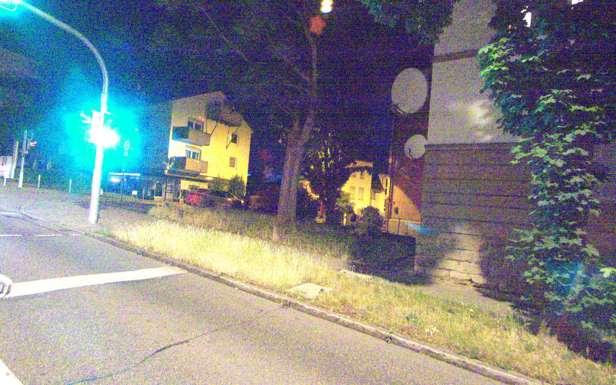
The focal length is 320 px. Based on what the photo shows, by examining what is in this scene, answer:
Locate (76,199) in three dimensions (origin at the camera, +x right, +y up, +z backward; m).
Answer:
(-12.21, 0.10, -16.62)

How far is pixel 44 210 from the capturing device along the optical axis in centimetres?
1104

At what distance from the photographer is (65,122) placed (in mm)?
40695

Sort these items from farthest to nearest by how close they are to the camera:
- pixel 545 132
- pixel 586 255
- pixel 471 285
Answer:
pixel 471 285 → pixel 545 132 → pixel 586 255

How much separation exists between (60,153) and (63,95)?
2178 centimetres

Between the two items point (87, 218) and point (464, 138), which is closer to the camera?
point (464, 138)

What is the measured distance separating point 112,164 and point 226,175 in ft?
39.3

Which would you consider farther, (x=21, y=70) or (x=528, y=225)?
(x=21, y=70)

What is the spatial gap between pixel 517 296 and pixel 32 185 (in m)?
29.1

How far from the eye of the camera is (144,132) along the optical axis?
31336mm

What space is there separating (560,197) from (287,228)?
887cm

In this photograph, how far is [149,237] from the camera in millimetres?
7479

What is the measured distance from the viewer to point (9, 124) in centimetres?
1994

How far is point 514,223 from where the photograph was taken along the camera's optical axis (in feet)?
21.0

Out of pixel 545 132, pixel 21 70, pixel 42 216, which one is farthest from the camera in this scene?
pixel 21 70

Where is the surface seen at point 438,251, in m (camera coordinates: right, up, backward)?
(2.86, -1.07, -7.01)

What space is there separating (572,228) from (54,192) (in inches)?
949

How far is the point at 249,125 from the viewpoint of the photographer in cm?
3787

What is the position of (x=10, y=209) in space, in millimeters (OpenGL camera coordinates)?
(-9908, -278, -10491)

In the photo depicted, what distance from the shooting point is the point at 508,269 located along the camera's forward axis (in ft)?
20.8

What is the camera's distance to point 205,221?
1196 centimetres

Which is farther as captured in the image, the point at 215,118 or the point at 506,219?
the point at 215,118

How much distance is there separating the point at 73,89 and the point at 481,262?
28.5 meters
